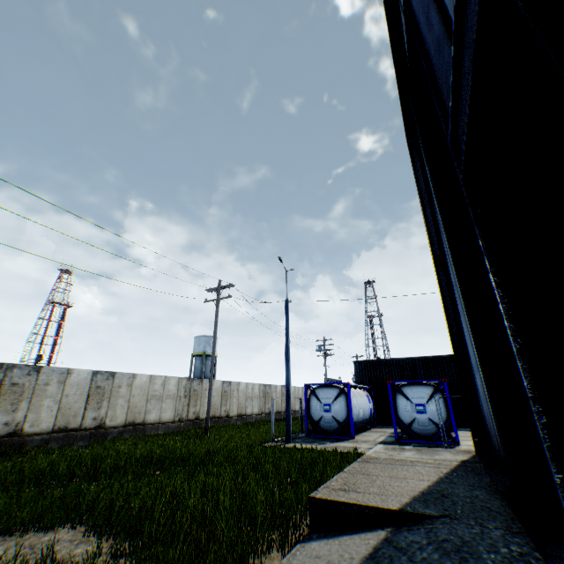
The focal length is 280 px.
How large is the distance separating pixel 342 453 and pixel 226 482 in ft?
18.8

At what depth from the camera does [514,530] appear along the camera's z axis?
3.64m

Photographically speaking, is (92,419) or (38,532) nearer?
(38,532)

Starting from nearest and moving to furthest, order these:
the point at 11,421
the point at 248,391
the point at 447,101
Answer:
the point at 447,101
the point at 11,421
the point at 248,391

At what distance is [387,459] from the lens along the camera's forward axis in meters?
7.96

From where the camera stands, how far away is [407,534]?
3.84 m

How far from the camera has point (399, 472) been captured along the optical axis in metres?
6.54

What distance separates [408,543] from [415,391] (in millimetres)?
13280

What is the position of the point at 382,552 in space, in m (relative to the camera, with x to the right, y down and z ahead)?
(1.25, 3.36, 3.49)

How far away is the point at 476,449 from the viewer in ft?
28.4

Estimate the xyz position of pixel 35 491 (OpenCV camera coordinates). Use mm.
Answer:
(-6036, 5129, 6910)

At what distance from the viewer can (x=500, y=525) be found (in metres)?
3.80

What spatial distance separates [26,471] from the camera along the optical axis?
8984 millimetres

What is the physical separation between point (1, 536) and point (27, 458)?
633cm

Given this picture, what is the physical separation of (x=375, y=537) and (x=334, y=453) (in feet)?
24.6

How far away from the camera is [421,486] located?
18.2 feet

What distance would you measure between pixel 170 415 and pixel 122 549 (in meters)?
16.3

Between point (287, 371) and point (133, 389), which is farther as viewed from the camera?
point (133, 389)

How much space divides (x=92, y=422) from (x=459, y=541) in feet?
56.3

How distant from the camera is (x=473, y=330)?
19.3 feet

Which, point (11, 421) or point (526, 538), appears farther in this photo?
point (11, 421)

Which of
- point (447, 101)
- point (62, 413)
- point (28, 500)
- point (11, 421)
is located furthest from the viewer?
point (62, 413)

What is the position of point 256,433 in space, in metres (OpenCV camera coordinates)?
(-1.60, 9.28, 17.31)
